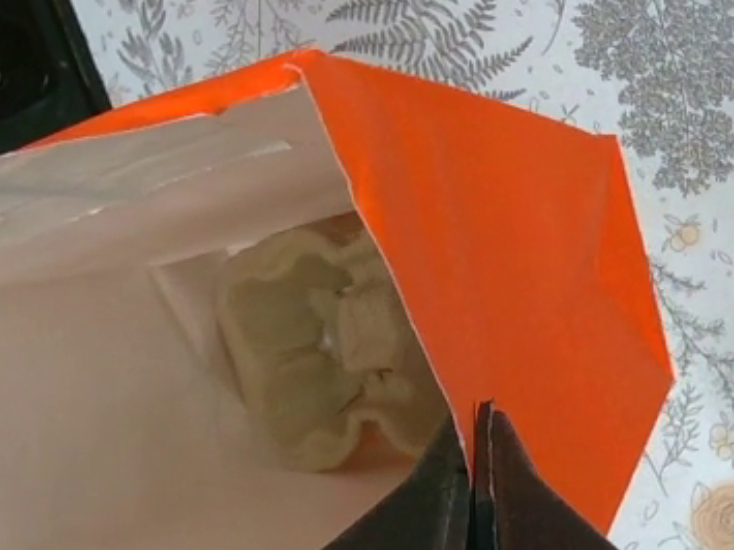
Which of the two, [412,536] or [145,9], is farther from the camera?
[145,9]

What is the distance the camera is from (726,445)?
398 mm

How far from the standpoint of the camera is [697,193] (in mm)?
406

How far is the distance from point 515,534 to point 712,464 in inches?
14.26

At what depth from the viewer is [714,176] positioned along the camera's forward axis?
15.90 inches

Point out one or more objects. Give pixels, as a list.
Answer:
- brown pulp cup carrier [321,356]
- orange paper bag [526,276]

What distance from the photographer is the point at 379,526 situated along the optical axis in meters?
0.09

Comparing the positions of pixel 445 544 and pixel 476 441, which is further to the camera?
pixel 476 441

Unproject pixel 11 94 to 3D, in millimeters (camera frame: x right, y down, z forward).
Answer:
(-202, -103, 504)

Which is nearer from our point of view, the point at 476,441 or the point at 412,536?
the point at 412,536

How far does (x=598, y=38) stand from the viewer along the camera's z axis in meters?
0.42

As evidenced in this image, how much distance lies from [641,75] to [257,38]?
21.2 centimetres

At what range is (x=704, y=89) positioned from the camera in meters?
0.41

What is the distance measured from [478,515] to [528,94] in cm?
36.9

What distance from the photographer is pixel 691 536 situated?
40.1 cm

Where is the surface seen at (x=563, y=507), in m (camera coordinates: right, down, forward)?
(0.023, 0.028, 0.093)

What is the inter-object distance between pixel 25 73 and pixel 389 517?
0.48 m

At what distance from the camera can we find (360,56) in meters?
0.46
